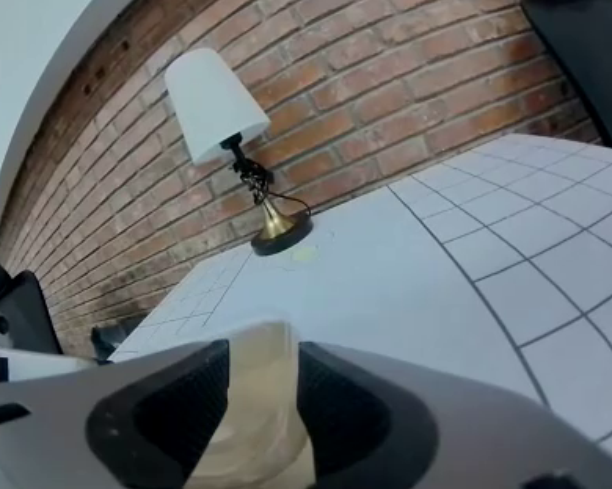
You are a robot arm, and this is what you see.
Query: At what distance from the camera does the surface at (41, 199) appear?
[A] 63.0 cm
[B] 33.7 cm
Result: A
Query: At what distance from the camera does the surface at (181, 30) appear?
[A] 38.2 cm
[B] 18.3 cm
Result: A
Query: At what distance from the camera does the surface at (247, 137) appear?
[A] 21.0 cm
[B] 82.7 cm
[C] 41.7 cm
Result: C
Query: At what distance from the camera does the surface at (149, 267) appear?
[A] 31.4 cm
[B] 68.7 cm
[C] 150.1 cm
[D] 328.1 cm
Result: B
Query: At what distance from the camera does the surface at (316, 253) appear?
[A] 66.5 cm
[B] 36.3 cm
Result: B
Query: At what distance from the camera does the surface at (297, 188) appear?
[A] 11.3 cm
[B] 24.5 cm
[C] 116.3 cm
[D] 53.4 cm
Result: D
